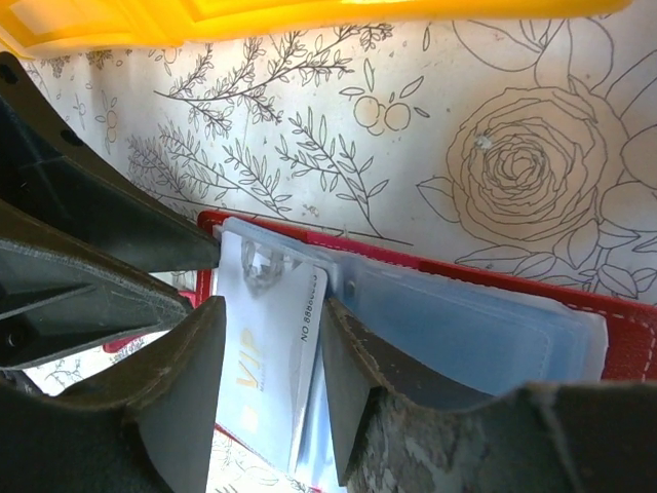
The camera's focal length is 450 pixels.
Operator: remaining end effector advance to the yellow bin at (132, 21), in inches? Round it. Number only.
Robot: 3
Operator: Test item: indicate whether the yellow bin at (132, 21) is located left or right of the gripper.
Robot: left
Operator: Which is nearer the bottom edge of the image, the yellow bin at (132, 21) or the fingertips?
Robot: the fingertips
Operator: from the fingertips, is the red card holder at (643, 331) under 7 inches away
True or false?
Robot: true
